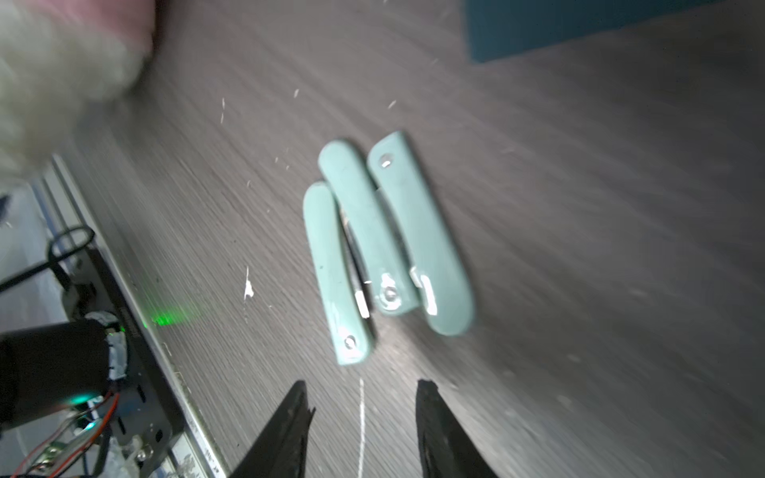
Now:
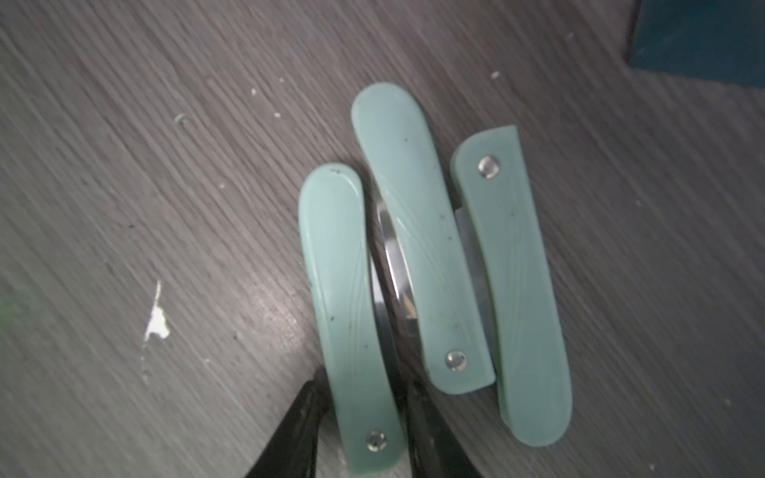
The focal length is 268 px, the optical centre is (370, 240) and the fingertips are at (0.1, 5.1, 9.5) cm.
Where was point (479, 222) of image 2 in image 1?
[388, 193]
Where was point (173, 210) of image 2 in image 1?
[250, 229]
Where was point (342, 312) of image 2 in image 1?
[326, 263]
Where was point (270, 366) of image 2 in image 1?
[298, 305]
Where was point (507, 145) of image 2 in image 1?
[394, 144]
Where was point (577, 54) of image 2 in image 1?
[442, 70]
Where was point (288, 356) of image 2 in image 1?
[306, 297]
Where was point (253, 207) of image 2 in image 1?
[282, 218]
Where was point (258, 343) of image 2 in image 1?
[291, 292]
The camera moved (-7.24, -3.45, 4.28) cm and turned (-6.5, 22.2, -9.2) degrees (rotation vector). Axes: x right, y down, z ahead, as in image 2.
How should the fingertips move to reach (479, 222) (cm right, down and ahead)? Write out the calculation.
Match in image 1: (388, 193)
Lens distortion: small
Without the rotation = (388, 193) rotated by (6.5, -22.2, 9.2) degrees = (291, 153)
Shift in x = 291 − 479 = -188 px
Pixels from centre = 291 − 370 = -79 px
Depth = (focal length × move right − pixels from centre × move ahead) ÷ shift = (268 × (-7.24) − (-79) × 4.28) ÷ (-188) = (-1940.32 − (-338.12)) ÷ (-188) = -1602.2 ÷ (-188) = 8.5 cm
Right of the camera = (x − centre x) × depth ÷ focal length = (479 − 370) × 8.5 ÷ 268 = 3.5 cm
Down from the camera = (y − centre y) × depth ÷ focal length = (222 − 240) × 8.5 ÷ 268 = -0.6 cm
Offset = (right, down, depth) − fingertips = (3.5, -0.6, 8.5) − (0.1, 5.1, 9.5) = (3.4, -5.7, -1.0) cm
If I closed now, would that point be between the fingertips? no
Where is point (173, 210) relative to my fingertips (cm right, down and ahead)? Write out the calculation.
Match in image 1: (250, 229)
Lens distortion: small
Without the rotation = (250, 229) rotated by (6.5, -22.2, 9.2) degrees = (93, 153)
Shift in x = 93 − 173 = -80 px
Pixels from centre = 93 − 370 = -277 px
Depth = (focal length × move right − pixels from centre × move ahead) ÷ shift = (268 × (-7.24) − (-277) × 4.28) ÷ (-80) = (-1940.32 − (-1185.56)) ÷ (-80) = -754.76 ÷ (-80) = 9.4 cm
Right of the camera = (x − centre x) × depth ÷ focal length = (173 − 370) × 9.4 ÷ 268 = -6.9 cm
Down from the camera = (y − centre y) × depth ÷ focal length = (210 − 240) × 9.4 ÷ 268 = -1.1 cm
Offset = (right, down, depth) − fingertips = (-6.9, -1.1, 9.4) − (0.1, 5.1, 9.5) = (-7.0, -6.2, -0.1) cm
If I closed now, would that point be between the fingertips? no
